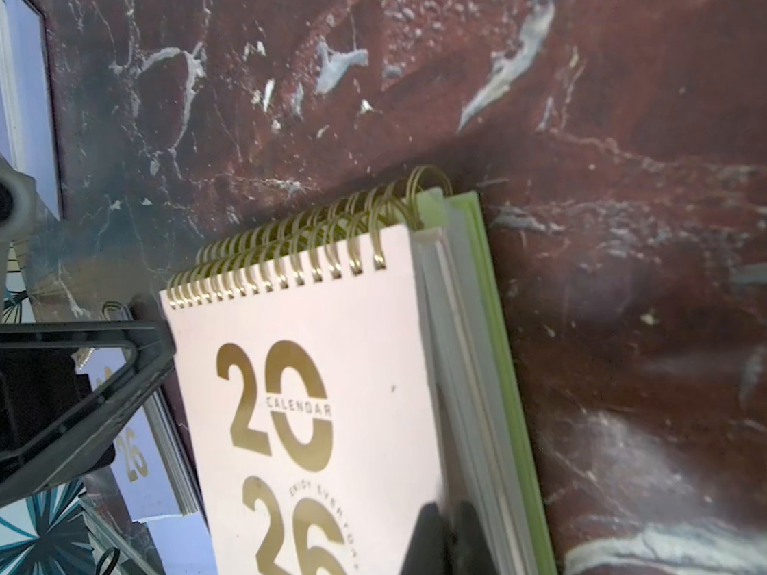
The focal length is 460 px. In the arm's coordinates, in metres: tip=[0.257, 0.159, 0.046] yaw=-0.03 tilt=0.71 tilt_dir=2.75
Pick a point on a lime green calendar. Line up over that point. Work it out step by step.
Lime green calendar: pixel (510, 427)
Going straight down, the gripper lands at: (494, 481)
Error right in the image ≈ -0.003 m
Error up in the image ≈ 0.007 m
Image right, in the arm's axes = (cos(yaw), sin(yaw)) = (cos(-0.03), sin(-0.03)) = (1.000, -0.030)
Image up, in the arm's axes = (-sin(yaw), cos(yaw)) = (0.030, 1.000)
Move = error right × image right + error up × image up = -0.003 × (1.000, -0.030) + 0.007 × (0.030, 1.000) = (-0.003, 0.007) m
Target = tip + move = (0.257, 0.159) + (-0.003, 0.007) = (0.254, 0.166) m
Distance to move = √((-0.003)² + 0.007²) = 0.008 m
Lined up already (within 0.02 m)? 0.008 < 0.02, so yes
